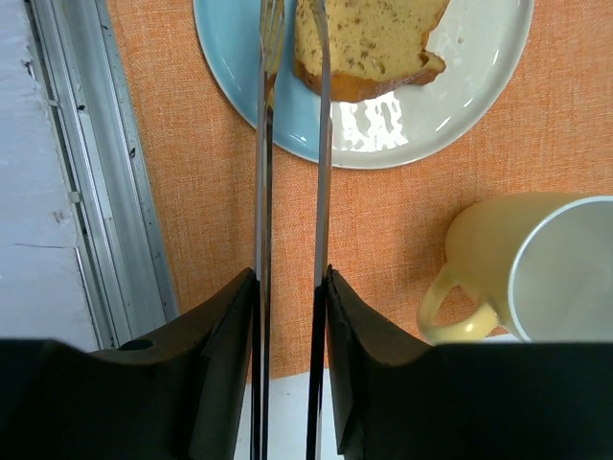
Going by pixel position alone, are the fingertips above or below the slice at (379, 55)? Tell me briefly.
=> In the photo, the fingertips are below the slice at (379, 55).
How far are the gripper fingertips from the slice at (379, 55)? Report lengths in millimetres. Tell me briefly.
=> The straight-line distance between the gripper tips and the slice at (379, 55) is 145 millimetres.
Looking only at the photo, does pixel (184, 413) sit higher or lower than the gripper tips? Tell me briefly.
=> In the photo, pixel (184, 413) appears lower than the gripper tips.
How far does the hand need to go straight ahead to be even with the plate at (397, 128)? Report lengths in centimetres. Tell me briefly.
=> The axial distance from the jaws to the plate at (397, 128) is 12.8 centimetres.
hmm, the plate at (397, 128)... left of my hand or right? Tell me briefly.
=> Measured against the claw, the plate at (397, 128) lies right.
